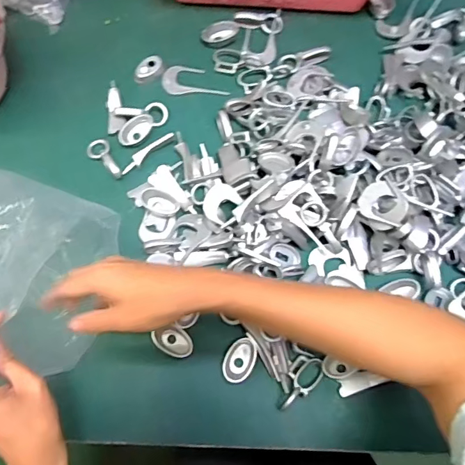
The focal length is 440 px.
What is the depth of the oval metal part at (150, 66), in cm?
55.6
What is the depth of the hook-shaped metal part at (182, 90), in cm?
55.7
